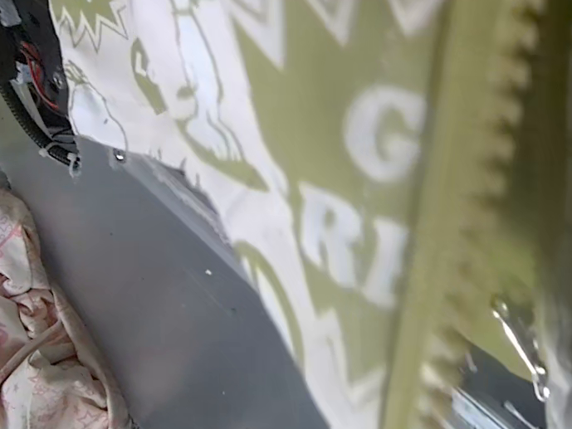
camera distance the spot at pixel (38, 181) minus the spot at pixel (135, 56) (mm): 383
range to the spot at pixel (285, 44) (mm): 80
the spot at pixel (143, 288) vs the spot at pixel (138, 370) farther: spot at pixel (138, 370)
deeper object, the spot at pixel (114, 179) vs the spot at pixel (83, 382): spot at pixel (83, 382)
